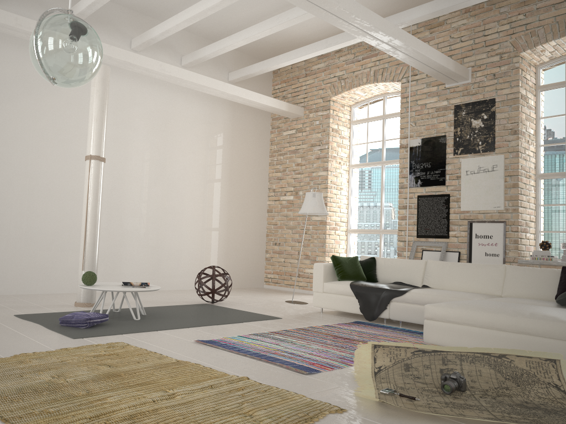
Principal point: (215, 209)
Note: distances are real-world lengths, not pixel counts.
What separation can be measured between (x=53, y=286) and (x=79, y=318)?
119 inches

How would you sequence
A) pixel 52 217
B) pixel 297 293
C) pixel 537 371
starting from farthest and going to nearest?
pixel 297 293 → pixel 52 217 → pixel 537 371

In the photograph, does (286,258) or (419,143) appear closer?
(419,143)

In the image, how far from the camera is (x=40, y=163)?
7336 millimetres

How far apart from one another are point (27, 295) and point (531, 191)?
739 centimetres

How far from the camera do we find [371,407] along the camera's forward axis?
2745 millimetres

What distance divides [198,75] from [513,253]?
5.38 m

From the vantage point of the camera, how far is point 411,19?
684 centimetres

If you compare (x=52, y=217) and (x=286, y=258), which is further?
(x=286, y=258)

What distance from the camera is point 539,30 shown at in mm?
6731

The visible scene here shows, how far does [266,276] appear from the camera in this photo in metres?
10.3

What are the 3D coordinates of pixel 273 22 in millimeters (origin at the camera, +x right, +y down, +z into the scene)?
(868, -2757, 7275)

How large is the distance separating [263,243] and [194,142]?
2.66 metres

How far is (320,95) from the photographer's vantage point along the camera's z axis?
31.4ft

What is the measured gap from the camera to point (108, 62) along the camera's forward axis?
7.37 m

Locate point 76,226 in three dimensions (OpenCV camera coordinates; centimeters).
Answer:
(-216, 26, 768)

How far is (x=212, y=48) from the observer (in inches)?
329

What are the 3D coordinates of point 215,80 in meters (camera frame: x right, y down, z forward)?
(0.01, -2.19, 8.39)

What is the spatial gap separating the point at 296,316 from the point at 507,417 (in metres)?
3.64

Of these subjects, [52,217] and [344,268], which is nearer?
[344,268]

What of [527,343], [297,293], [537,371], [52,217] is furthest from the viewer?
[297,293]

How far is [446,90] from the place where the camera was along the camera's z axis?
25.1ft

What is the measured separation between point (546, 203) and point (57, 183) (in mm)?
7202
